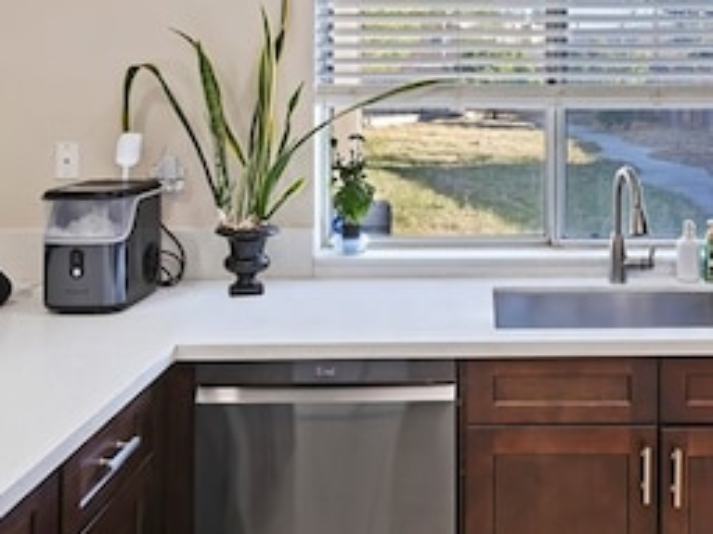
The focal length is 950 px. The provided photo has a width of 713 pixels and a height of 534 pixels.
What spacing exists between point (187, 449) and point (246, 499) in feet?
0.57

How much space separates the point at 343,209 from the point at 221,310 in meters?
0.50

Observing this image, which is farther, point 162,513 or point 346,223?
point 346,223

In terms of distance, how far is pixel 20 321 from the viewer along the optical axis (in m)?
2.49

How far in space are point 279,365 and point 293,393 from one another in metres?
0.07

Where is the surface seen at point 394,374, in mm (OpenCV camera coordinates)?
(94, 237, 2224)

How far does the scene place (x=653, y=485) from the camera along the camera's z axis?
2195mm

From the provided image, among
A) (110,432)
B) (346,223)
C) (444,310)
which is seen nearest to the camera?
(110,432)

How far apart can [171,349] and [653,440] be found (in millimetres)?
1107

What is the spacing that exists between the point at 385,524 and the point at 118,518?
0.59m

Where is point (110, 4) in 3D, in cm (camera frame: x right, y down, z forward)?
(-72, -78, 285)

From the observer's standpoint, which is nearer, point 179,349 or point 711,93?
point 179,349

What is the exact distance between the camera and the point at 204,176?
289 centimetres

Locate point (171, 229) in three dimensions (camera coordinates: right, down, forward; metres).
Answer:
(-0.53, -0.12, 2.91)

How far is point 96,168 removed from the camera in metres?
2.93

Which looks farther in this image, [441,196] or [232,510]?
[441,196]

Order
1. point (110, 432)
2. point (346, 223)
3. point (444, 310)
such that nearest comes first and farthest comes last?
point (110, 432), point (444, 310), point (346, 223)

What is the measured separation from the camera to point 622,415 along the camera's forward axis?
7.17 ft

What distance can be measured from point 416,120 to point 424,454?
1092 millimetres

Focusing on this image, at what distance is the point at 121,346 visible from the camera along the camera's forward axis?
7.31ft

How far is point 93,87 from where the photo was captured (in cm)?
289

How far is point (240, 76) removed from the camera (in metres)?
2.84

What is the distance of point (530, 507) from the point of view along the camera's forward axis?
7.36 feet
